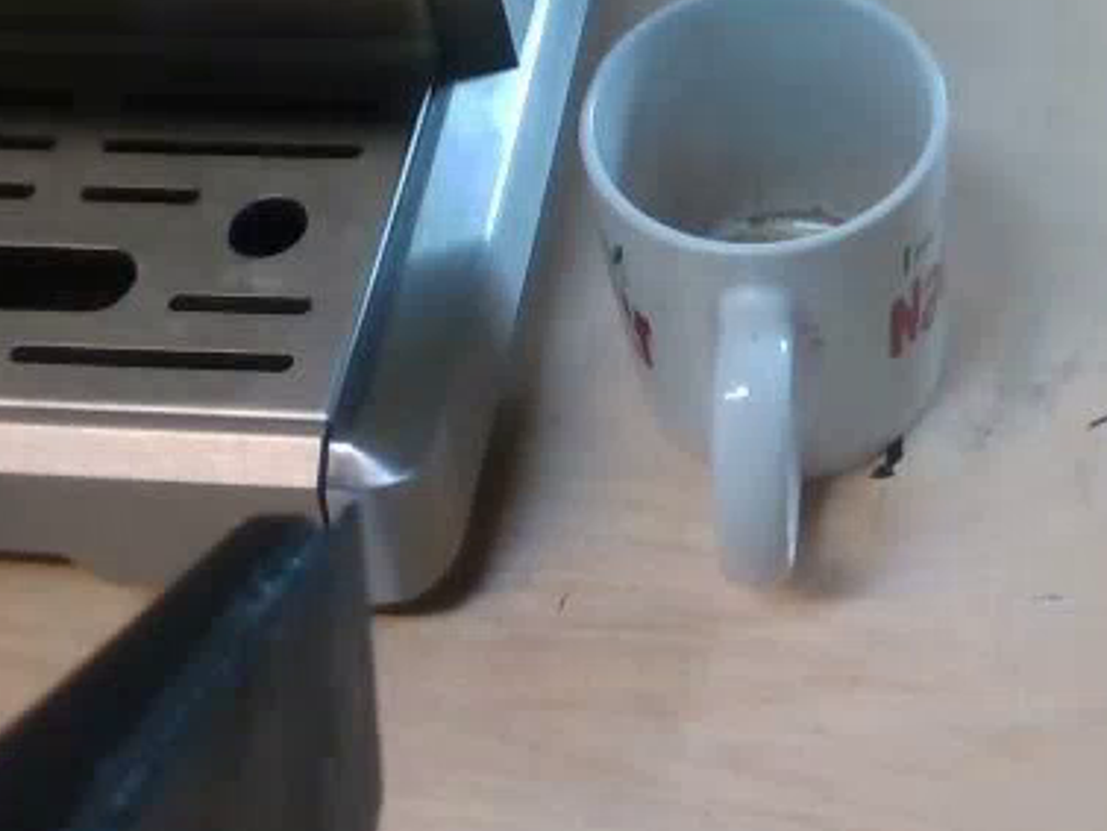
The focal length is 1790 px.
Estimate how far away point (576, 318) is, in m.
0.479
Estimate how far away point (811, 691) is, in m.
0.408
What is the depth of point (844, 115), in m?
0.433
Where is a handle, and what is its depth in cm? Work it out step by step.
Location: (750, 436)
Endpoints: (712, 437), (797, 437)
Span in pixels = 797 − 712 = 85 px
Actual span ≈ 1.8 cm
Distance from the camera = focal length × actual span / span in pixels = 1790 × 1.8 / 85 = 37.9 cm
